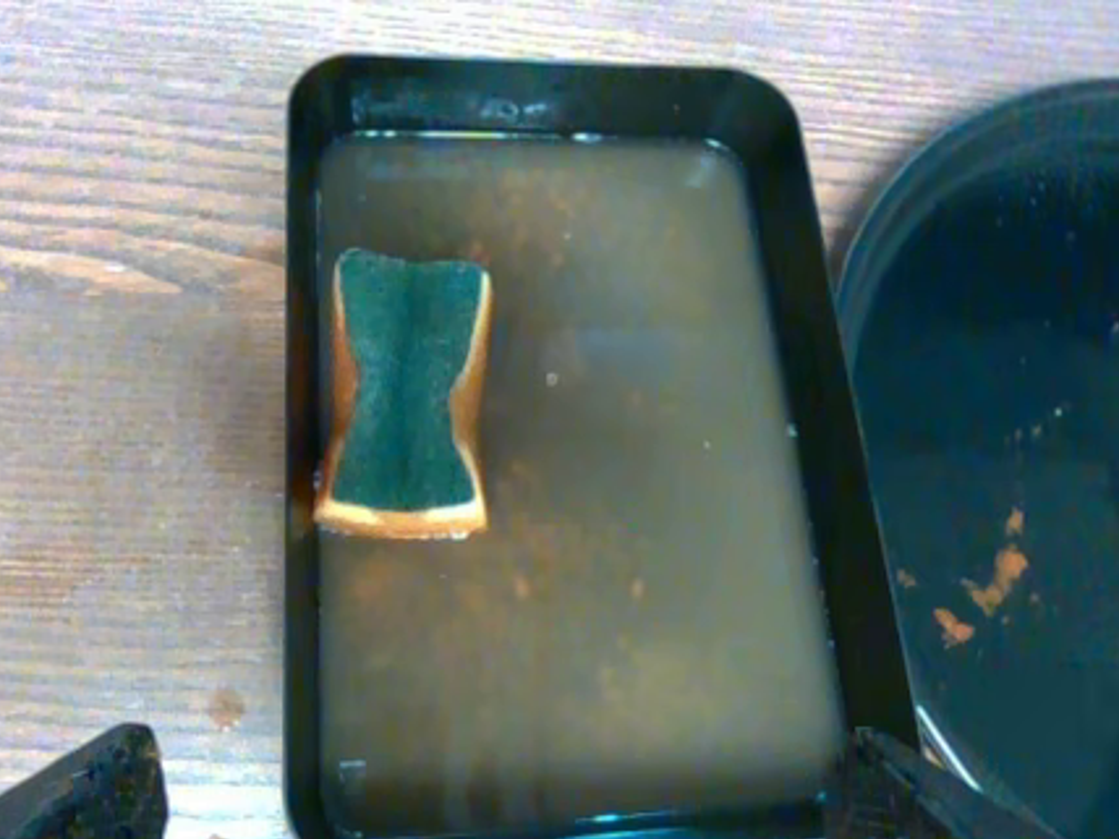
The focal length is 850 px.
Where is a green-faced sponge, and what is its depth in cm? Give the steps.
Location: (401, 492)
Endpoints: (399, 538), (419, 262)
Apparent span = √((419 − 399)² + (538 − 262)²) = 277 px
True span ≈ 9.2 cm
Distance = focal length × true span ÷ apparent span = 850 × 9.2 ÷ 277 = 28.2 cm
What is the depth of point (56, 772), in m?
0.079
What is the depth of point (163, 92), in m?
0.330
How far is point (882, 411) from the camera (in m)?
0.321
